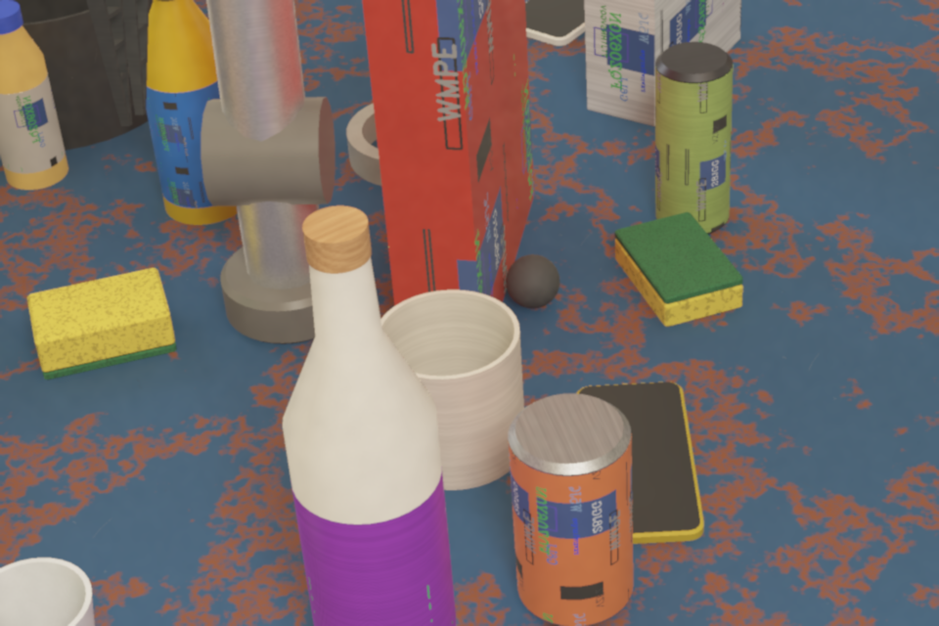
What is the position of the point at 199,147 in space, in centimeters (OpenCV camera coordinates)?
(-19.6, -12.0, 137.3)

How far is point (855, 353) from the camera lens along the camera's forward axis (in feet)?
4.080

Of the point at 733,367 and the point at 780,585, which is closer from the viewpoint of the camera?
the point at 780,585

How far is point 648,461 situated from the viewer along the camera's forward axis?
1.159m

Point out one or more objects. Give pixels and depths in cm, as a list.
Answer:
- bottle (364, 451): 90.0 cm
- sponge (678, 269): 128.7 cm

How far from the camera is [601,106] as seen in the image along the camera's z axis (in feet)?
4.925

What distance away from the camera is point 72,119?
1497 millimetres

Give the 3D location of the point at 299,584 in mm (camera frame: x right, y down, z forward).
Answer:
(-99, 158, 1105)

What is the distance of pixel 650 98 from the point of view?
147.0 cm

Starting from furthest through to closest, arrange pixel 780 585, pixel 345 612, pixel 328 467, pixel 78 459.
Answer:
pixel 78 459 > pixel 780 585 > pixel 345 612 > pixel 328 467

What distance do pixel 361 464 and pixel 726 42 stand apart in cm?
77.0

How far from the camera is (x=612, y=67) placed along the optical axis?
1474 mm

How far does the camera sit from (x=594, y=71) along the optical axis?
4.875 feet

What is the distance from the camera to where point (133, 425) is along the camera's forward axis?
1230 mm

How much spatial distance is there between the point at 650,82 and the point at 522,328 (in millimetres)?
276

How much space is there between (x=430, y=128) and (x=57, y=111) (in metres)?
0.453

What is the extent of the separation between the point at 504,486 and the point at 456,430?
0.054 meters

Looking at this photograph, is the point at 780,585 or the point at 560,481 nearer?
the point at 560,481
